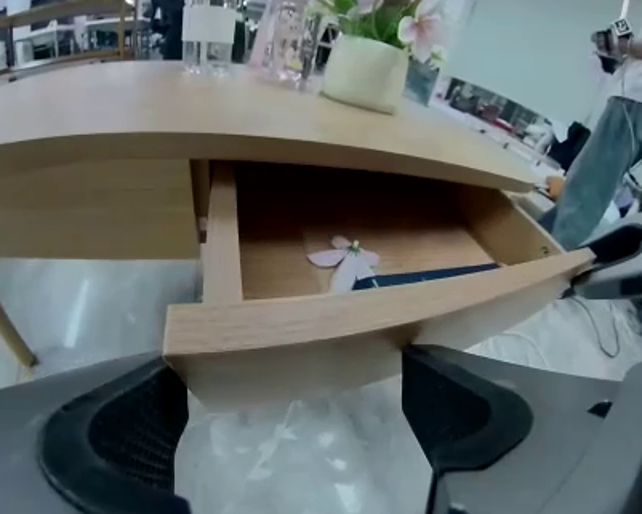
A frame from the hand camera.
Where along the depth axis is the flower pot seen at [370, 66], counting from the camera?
0.214 m

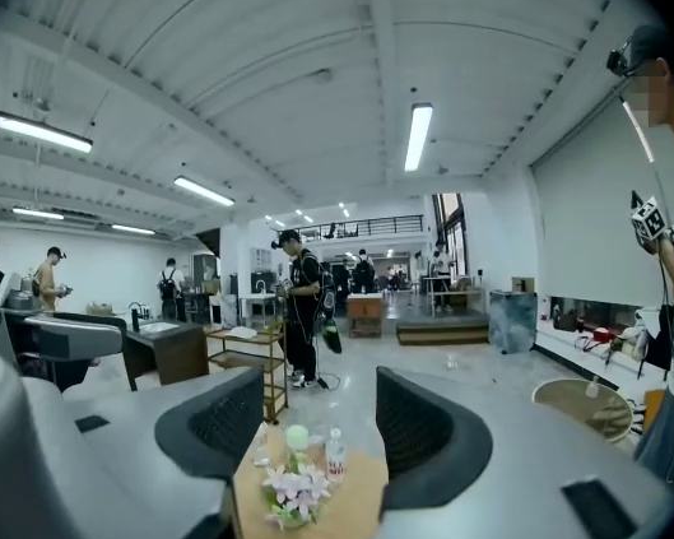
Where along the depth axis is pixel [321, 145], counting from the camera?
2.216 m

